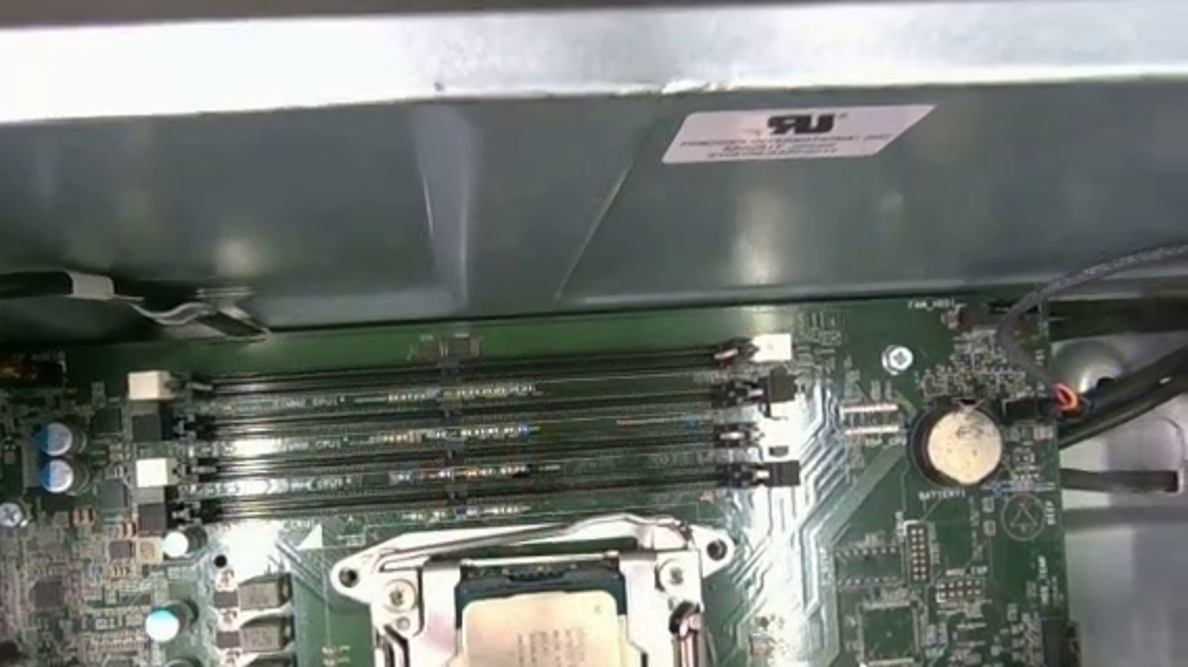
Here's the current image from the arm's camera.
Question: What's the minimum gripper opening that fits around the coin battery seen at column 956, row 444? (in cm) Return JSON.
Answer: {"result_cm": 2.4}

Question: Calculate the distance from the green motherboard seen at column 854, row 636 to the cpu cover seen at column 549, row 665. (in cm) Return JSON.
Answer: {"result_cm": 8.2}

